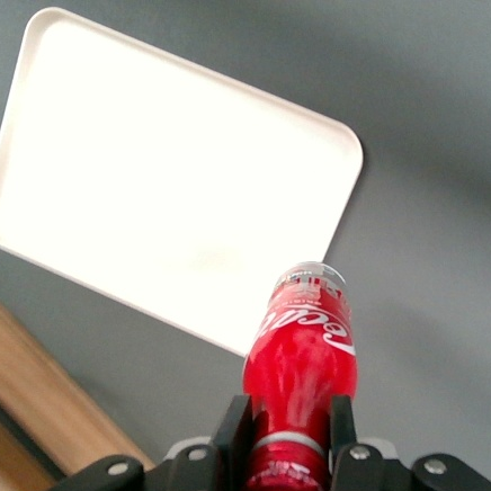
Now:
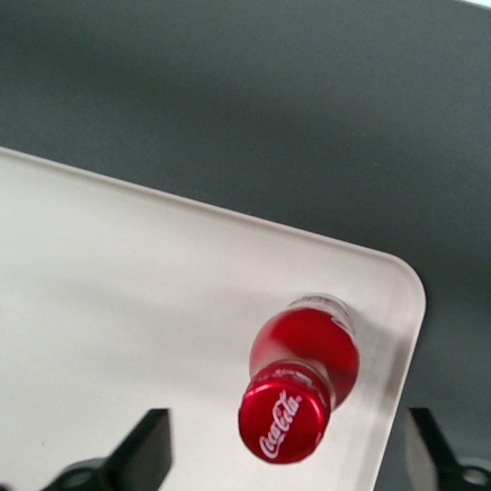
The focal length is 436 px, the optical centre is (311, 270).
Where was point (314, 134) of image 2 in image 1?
[302, 35]
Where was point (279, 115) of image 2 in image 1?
[279, 17]
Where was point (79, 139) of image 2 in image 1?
[132, 19]
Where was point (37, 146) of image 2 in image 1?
[102, 22]
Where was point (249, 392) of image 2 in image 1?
moved
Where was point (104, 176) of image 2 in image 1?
[148, 50]
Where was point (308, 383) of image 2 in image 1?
moved
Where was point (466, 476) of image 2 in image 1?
on the gripper
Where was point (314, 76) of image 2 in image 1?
out of view
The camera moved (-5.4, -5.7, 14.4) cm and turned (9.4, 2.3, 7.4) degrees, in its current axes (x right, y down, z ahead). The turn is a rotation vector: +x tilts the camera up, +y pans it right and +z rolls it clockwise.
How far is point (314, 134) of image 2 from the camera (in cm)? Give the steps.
Same point in image 1: (302, 35)
Lens distortion: small
With the camera's turn undone = (302, 35) rotated by (-9.4, -2.3, -7.4) degrees = (262, 124)
Parallax in x = 262 − 314 = -52 px
Pixels from centre = 262 − 311 = -49 px
Depth = (focal length × move right − pixels from centre × move ahead) / parallax = (436 × (-5.4) − (-49) × 14.4) / (-52) = (-2354.4 − (-705.6)) / (-52) = -1648.8 / (-52) = 31.7 cm
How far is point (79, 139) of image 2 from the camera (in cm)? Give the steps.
Same point in image 1: (132, 19)
Lens distortion: small
With the camera's turn undone = (132, 19) rotated by (-9.4, -2.3, -7.4) degrees = (100, 127)
Parallax in x = 100 − 79 = 21 px
Pixels from centre = 100 − 311 = -211 px
Depth = (focal length × move right − pixels from centre × move ahead) / parallax = (436 × (-5.4) − (-211) × 14.4) / 21 = (-2354.4 − (-3038.4)) / 21 = 684 / 21 = 32.6 cm
